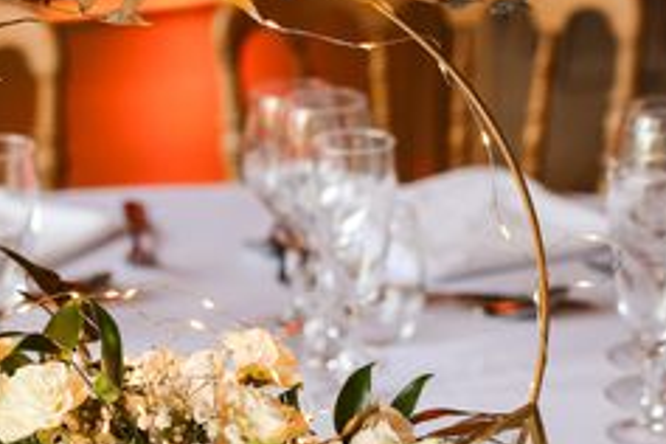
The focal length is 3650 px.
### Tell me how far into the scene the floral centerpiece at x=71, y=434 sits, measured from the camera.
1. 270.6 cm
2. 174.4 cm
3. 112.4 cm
2

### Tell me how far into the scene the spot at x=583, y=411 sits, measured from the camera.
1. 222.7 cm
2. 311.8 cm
1

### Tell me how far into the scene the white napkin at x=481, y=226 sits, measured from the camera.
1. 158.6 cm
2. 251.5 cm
2

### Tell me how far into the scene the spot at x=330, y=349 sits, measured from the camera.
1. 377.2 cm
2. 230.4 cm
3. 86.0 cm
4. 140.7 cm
2

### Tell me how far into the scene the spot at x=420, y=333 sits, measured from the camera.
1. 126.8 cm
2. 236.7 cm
2

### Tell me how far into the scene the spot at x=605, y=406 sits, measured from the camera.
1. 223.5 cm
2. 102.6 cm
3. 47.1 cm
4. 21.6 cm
1

